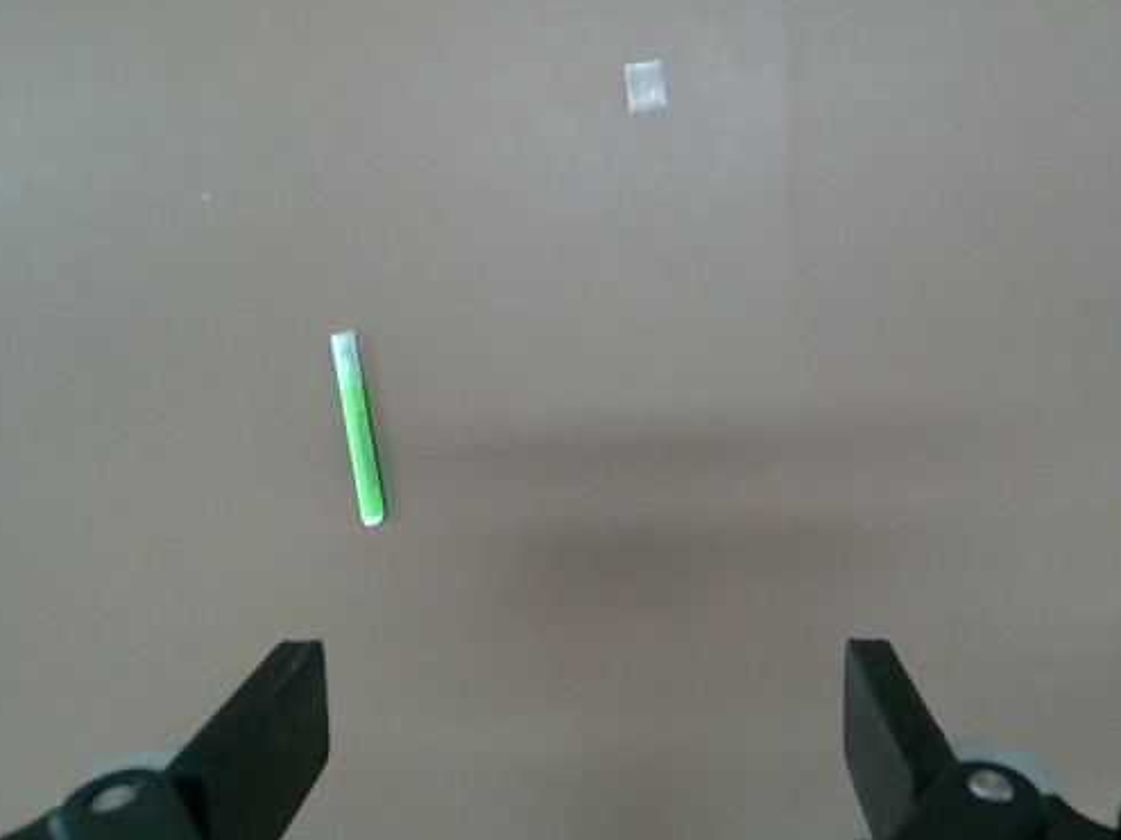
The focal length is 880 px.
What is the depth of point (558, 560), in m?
0.601
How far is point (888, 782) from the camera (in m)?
0.124
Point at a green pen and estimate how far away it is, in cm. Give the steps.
Position in the image: (347, 352)
Edges: (343, 334), (374, 524)
Apparent size = √((374 − 343)² + (524 − 334)²) = 193 px
Physical size ≈ 13.2 cm
Distance = focal length × physical size / apparent size = 880 × 13.2 / 193 = 60.2 cm
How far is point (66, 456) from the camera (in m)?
0.614
